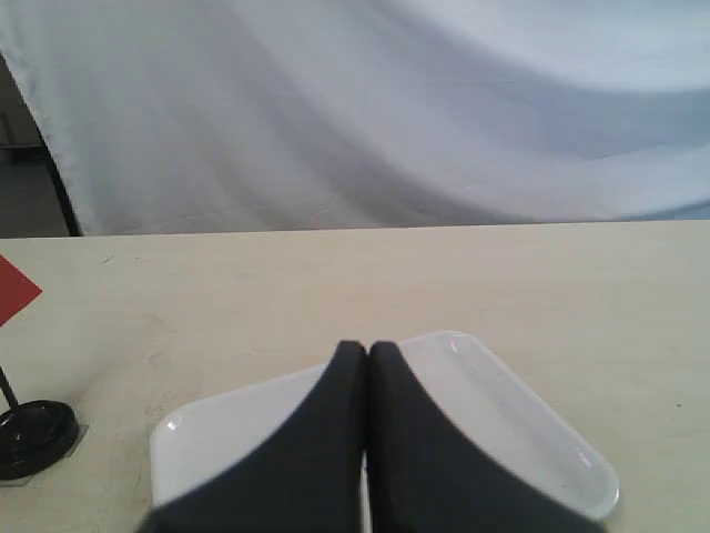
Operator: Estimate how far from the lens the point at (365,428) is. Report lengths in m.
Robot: 0.097
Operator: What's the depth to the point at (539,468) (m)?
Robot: 0.354
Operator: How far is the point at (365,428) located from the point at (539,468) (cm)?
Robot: 30.3
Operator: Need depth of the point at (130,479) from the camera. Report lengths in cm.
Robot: 35.6
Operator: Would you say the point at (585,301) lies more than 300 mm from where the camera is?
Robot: yes
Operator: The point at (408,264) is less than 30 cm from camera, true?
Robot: no
